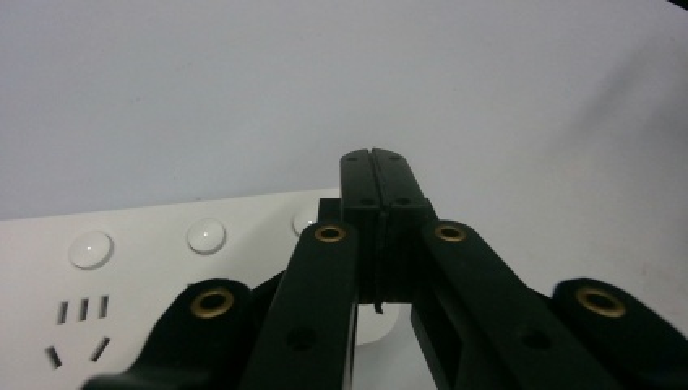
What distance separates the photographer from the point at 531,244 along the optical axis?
0.195 m

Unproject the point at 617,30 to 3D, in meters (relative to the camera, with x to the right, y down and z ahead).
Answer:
(0.241, -0.146, 0.309)

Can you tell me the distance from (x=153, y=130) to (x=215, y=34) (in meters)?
0.088

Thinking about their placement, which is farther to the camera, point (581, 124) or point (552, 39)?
point (552, 39)

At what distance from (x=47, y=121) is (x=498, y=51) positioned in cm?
30.4

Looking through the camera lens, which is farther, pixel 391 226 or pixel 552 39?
pixel 552 39

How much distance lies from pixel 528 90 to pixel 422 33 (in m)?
0.089

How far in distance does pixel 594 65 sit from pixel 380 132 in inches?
7.85

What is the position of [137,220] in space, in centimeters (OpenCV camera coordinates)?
(-8.4, 1.0, 14.2)

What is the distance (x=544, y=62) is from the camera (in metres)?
0.274

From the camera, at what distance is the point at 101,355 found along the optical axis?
11.9 centimetres

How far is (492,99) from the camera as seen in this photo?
0.806ft

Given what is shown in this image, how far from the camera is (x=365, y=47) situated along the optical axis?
0.834 ft

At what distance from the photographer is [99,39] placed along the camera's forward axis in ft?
0.743

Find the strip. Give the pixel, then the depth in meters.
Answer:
[49, 260], 0.129 meters

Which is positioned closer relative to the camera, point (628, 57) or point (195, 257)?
point (195, 257)

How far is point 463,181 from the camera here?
21.0 centimetres

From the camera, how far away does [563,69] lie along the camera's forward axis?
273mm
